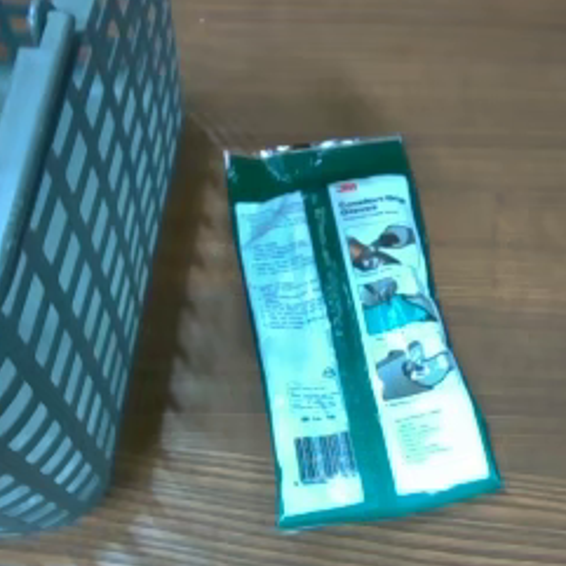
### Splitting the photo down the middle, which half would be safe to throw away if the packet near (374, 421) is needed, left or right?
Options: left | right
left

### Is there more horizontal room between the packet near (374, 421) and the left edge of the photo than between it and the right edge?
Options: no | yes
yes

